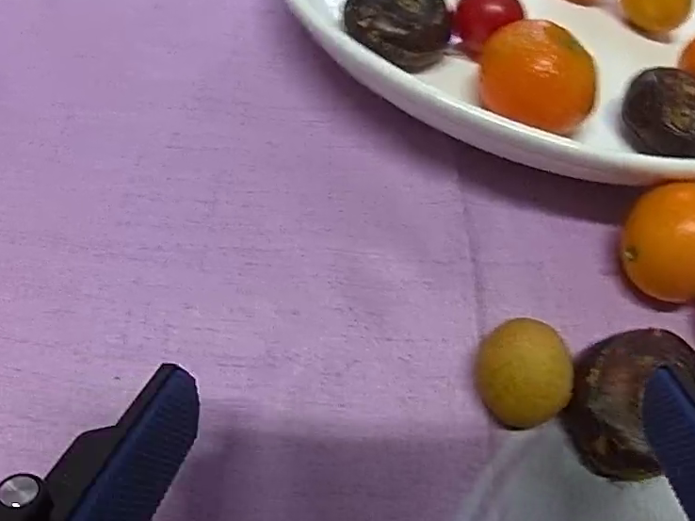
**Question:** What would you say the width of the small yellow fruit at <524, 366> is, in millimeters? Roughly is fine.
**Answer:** 25 millimeters

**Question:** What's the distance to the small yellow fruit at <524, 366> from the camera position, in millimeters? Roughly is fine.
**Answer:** 137 millimeters

